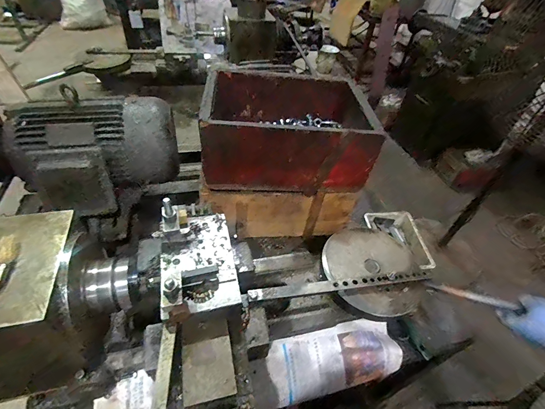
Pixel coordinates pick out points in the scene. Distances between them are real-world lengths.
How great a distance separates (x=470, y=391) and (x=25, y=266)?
1.431m

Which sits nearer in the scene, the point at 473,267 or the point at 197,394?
the point at 197,394

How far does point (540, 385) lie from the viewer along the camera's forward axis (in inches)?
26.10

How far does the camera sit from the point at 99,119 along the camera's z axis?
1.939ft

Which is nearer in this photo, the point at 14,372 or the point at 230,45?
the point at 14,372

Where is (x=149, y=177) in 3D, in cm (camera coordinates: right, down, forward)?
(-27.2, -5.9, 66.5)

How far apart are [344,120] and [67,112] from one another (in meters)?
0.607

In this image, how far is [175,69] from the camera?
1101 millimetres

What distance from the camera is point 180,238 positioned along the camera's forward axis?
0.500 metres

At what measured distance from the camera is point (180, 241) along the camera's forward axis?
1.636ft

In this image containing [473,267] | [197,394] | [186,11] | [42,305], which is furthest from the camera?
[186,11]

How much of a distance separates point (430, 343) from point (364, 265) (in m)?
0.235

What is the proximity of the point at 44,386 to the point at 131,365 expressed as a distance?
0.609ft

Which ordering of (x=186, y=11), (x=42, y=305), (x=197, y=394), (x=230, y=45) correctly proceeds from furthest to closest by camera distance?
1. (x=186, y=11)
2. (x=230, y=45)
3. (x=197, y=394)
4. (x=42, y=305)

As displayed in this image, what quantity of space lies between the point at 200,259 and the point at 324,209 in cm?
34.4

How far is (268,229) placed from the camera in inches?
29.72

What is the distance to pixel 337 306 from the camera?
0.540 m

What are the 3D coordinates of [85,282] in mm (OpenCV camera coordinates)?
(-239, 99, 385)

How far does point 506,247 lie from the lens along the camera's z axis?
1861 millimetres

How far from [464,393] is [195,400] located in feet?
3.929

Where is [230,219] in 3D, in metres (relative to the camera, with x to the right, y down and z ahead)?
(-0.101, 0.036, 0.718)

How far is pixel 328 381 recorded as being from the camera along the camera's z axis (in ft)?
1.796

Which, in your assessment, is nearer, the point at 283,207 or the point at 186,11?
the point at 283,207
